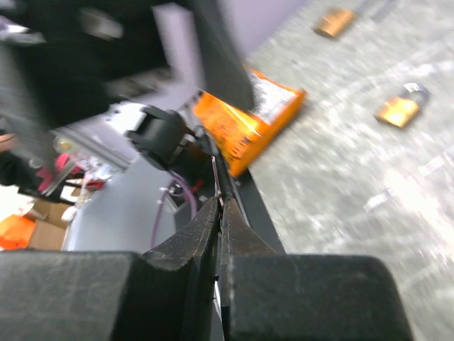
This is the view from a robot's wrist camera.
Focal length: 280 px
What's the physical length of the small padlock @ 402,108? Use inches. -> 2.4 in
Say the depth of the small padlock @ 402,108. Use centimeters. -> 32.9 cm
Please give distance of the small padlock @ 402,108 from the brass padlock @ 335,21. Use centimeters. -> 25.8 cm
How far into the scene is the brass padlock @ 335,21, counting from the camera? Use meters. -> 0.499 m
